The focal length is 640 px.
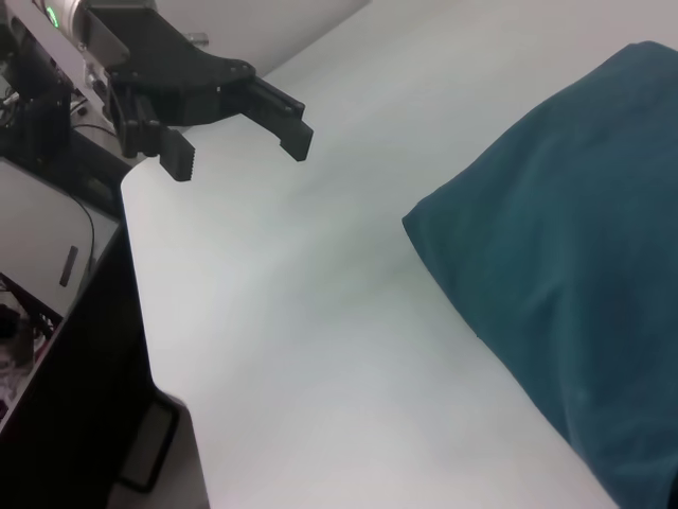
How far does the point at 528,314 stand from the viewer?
369mm

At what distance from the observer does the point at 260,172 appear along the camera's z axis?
2.103 ft

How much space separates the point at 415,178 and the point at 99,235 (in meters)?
1.35

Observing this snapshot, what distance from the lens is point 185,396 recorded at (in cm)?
47.1

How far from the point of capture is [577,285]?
0.36 m

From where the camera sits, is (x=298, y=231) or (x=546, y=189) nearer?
(x=546, y=189)

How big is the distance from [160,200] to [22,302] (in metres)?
1.24

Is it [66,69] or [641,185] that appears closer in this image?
[641,185]

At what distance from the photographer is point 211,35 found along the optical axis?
758 mm

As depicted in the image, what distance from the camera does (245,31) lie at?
0.77 metres

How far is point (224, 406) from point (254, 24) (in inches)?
19.59

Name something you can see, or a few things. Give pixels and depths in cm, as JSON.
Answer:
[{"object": "shirt", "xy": [572, 265], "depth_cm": 38.1}]

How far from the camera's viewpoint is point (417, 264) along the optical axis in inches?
17.66

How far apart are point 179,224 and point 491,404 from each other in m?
0.40

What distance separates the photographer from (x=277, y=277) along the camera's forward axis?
51.4 centimetres

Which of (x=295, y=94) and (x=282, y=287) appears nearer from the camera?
(x=282, y=287)

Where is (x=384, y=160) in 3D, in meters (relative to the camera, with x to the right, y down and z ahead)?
(0.033, -0.083, 0.554)

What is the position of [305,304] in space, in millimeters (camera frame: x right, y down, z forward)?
(-30, 36, 476)
